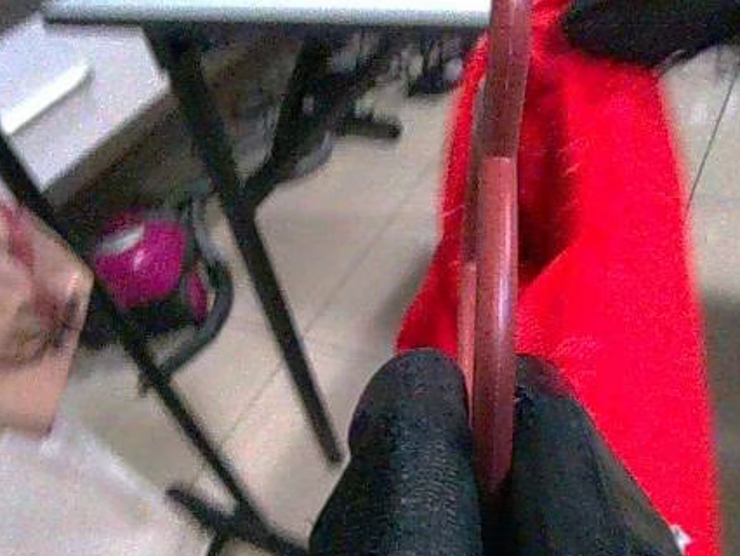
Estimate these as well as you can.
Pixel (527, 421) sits 2.8 inches from the camera.
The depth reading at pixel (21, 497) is 21.8 inches.
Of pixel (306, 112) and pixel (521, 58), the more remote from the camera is pixel (306, 112).
